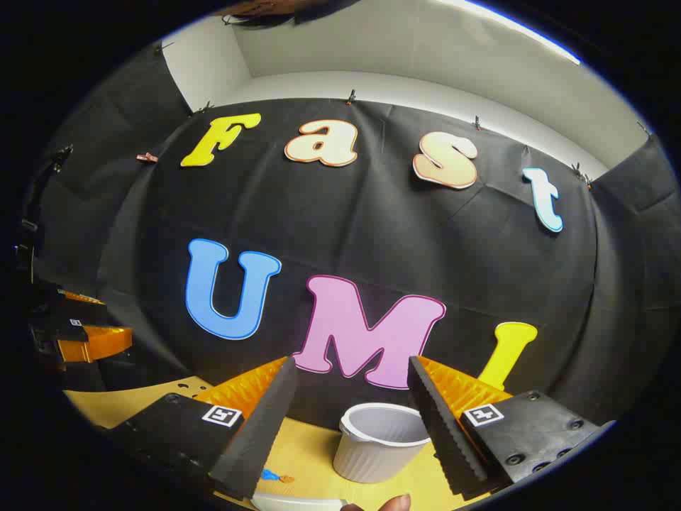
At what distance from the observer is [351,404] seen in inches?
20.77

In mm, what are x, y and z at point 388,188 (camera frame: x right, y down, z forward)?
(125, -203, 570)

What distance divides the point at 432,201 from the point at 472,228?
0.13 metres

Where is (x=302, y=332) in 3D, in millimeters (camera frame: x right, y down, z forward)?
(-103, 231, 566)

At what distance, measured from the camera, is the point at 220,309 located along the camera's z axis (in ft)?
1.98

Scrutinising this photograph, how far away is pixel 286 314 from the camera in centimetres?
57.6

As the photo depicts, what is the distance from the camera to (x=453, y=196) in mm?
544

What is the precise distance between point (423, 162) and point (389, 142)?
13.6 centimetres

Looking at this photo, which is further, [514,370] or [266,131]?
[266,131]

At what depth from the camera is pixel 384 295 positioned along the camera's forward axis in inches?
21.43

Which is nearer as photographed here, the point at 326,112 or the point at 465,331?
the point at 465,331

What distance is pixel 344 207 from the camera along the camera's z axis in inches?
23.08

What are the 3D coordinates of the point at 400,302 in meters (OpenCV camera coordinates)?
(0.148, 0.132, 0.536)

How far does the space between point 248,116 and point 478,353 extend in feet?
4.09

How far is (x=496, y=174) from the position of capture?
54.7 cm

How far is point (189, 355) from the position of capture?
60.5cm

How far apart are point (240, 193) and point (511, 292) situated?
0.86 metres

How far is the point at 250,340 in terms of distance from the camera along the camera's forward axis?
1.911ft

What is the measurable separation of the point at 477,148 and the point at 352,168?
1.429 ft

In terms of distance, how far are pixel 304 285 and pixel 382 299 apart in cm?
20.3
